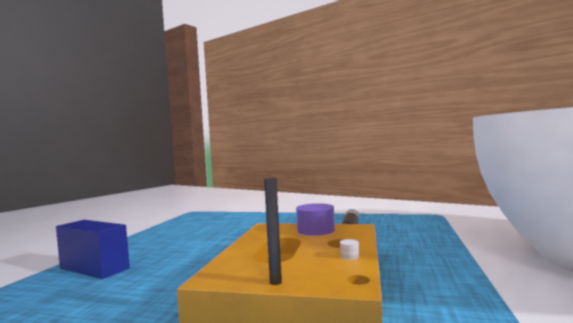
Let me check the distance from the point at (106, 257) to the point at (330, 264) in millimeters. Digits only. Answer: 195
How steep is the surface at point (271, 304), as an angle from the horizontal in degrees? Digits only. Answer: 90
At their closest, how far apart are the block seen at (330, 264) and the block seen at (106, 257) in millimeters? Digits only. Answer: 102
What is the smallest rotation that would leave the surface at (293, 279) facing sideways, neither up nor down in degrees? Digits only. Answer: 90
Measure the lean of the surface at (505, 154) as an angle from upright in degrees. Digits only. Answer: 6
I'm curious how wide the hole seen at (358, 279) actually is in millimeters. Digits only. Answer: 14
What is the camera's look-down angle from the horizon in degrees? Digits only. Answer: 4
